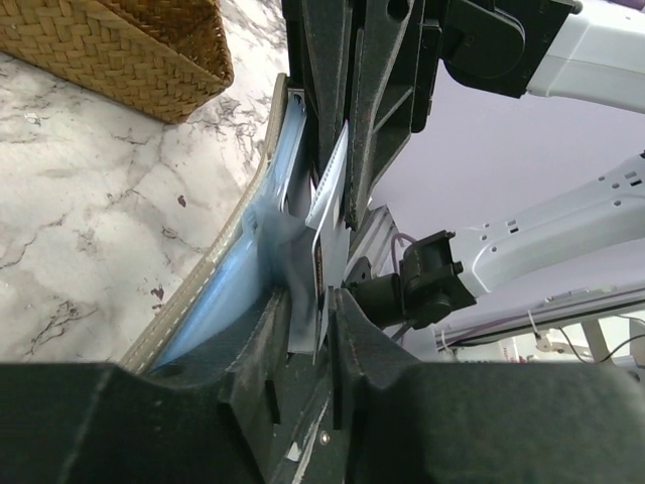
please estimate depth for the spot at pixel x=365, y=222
66.0 centimeters
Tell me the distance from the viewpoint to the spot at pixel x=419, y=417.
3.1 centimeters
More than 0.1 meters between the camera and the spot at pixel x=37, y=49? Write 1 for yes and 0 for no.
1
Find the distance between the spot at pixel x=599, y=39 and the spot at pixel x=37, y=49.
32.3 centimeters
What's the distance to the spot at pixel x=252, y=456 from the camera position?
8.6 centimeters
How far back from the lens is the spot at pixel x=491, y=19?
21.5 centimeters
